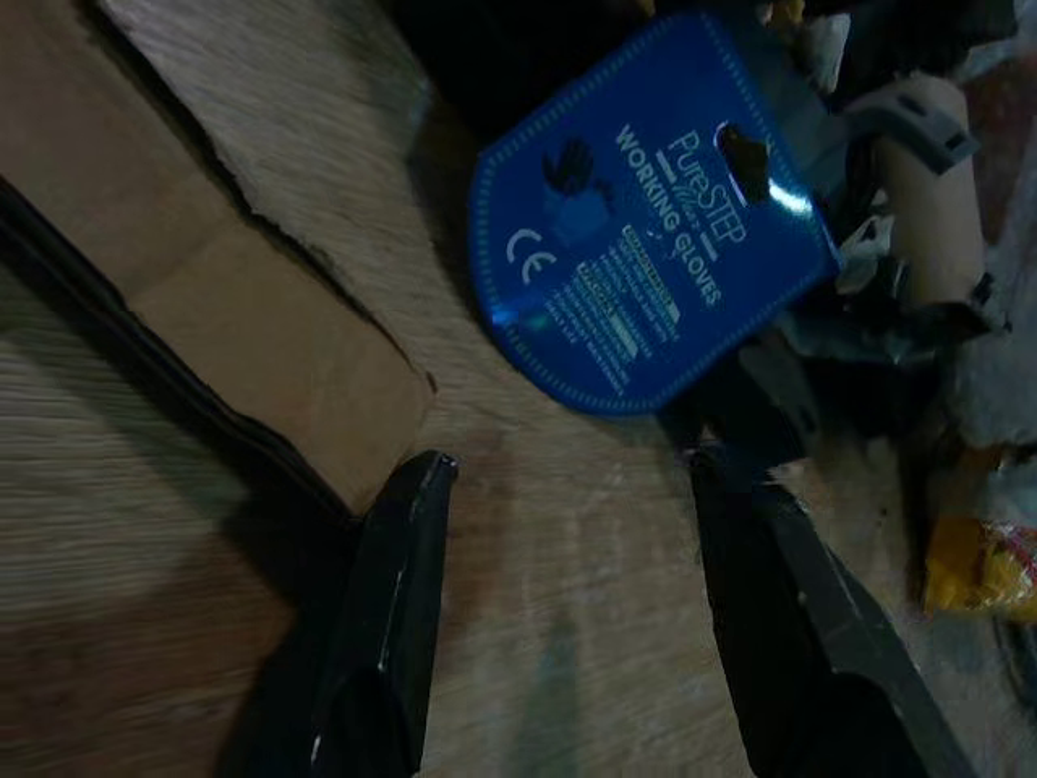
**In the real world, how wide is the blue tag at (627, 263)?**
68 millimetres

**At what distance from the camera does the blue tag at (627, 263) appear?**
126 millimetres.

